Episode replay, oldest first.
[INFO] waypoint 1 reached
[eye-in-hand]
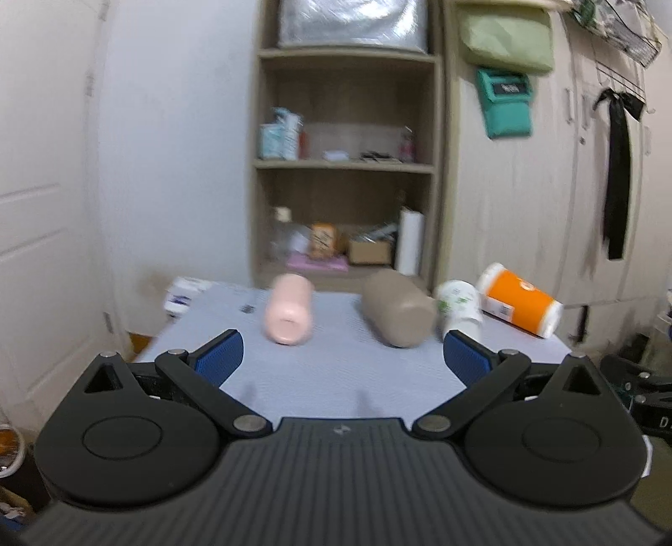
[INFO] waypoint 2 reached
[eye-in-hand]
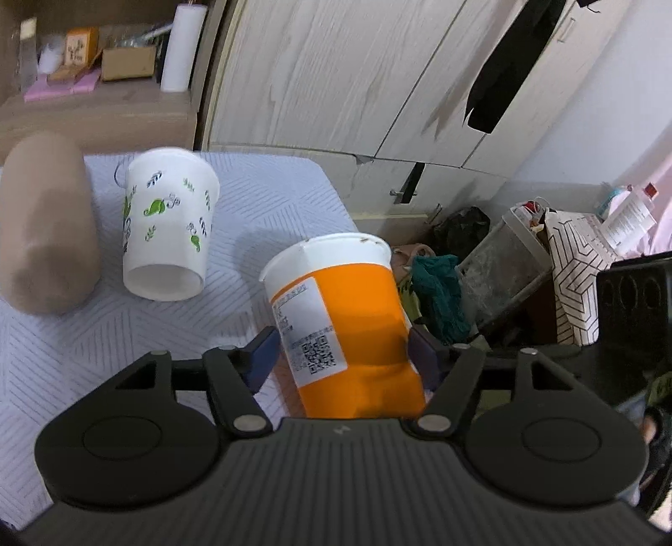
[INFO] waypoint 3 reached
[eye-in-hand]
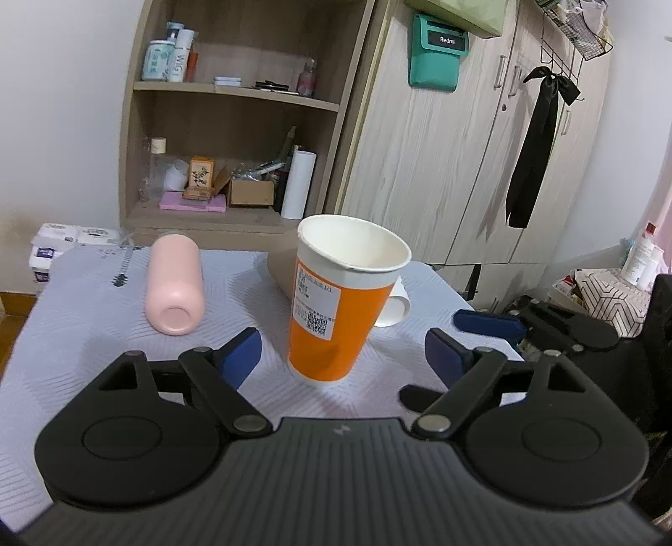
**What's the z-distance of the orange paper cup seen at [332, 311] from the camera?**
21.1 cm

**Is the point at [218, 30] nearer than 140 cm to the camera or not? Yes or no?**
yes

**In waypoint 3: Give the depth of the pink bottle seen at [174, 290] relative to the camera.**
24.4 cm

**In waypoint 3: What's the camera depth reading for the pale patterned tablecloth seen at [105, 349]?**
21.7 cm

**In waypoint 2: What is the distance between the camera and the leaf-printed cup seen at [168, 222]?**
15.3 cm

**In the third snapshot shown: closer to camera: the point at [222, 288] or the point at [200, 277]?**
the point at [200, 277]

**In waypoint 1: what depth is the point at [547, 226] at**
71.7 cm

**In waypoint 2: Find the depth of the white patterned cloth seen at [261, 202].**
27.3 cm

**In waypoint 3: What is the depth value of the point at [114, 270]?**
31.5 cm

